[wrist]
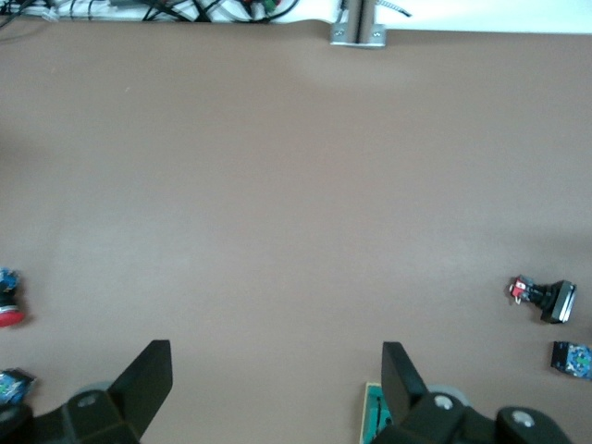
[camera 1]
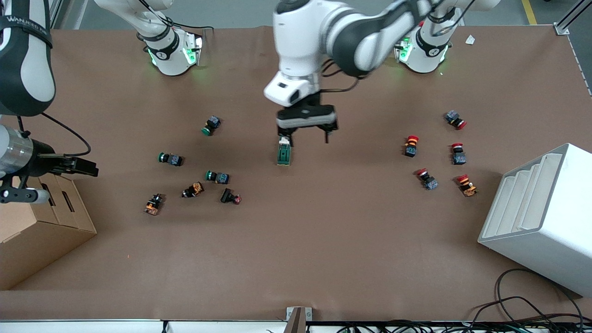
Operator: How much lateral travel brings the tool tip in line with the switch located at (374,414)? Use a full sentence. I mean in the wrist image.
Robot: To be in line with the switch located at (374,414), the fingertips should slide 9.5 cm right.
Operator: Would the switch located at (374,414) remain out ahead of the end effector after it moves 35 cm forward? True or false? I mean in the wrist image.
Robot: False
